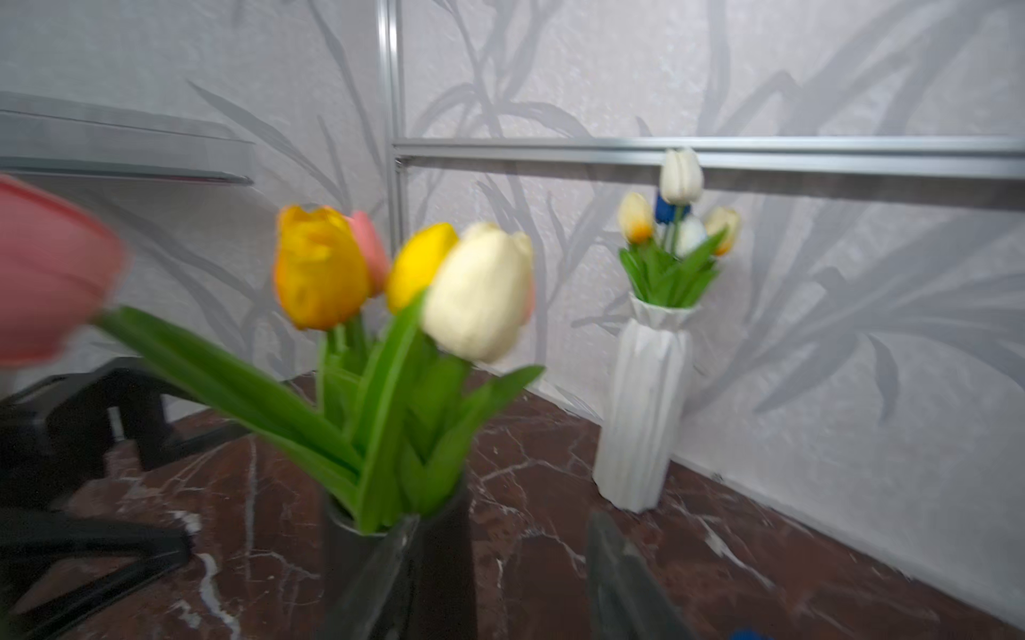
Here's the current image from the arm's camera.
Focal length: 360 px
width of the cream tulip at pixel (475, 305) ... 3.0 centimetres
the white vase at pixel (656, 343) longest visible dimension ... 23.8 centimetres
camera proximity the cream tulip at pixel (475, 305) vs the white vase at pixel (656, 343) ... the cream tulip
